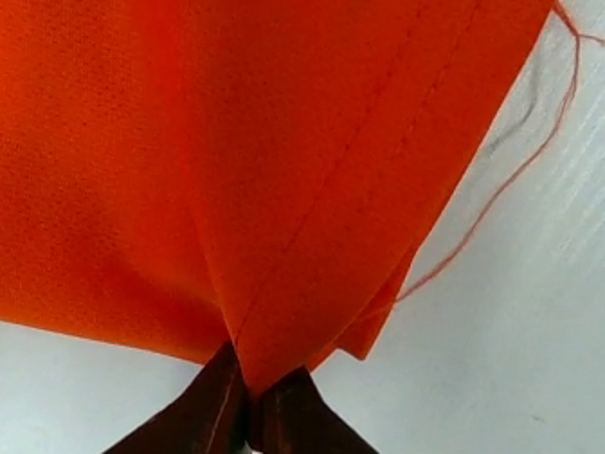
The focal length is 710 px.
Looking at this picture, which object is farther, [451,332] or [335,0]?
[451,332]

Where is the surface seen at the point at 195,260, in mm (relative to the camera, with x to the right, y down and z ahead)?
(-21, 7, 139)

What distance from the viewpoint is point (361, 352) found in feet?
0.506

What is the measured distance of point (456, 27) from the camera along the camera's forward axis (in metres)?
0.124

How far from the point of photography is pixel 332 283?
0.448 feet

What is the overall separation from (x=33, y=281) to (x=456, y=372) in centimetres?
9.8

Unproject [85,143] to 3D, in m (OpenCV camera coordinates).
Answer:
(-0.041, -0.016, 0.133)

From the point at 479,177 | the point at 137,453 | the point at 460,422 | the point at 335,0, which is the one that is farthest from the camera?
the point at 460,422

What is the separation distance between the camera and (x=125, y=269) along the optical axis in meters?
0.141

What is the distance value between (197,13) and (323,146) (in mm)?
31

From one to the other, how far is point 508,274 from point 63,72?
10.0cm

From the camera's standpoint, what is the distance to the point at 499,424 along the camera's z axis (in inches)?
6.87

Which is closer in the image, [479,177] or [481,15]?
[481,15]

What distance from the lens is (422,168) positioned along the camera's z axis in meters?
0.134

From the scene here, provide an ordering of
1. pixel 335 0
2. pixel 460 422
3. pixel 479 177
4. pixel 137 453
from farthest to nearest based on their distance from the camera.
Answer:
pixel 460 422, pixel 479 177, pixel 335 0, pixel 137 453

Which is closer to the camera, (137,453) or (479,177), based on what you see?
(137,453)

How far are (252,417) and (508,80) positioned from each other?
3.00 inches

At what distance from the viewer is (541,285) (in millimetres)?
157

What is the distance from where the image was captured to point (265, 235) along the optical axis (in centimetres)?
13.4

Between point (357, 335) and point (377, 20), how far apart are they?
0.214 feet

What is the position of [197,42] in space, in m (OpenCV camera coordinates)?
(-0.018, -0.032, 0.124)

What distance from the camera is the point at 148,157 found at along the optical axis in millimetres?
133

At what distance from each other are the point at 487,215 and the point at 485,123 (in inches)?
0.92
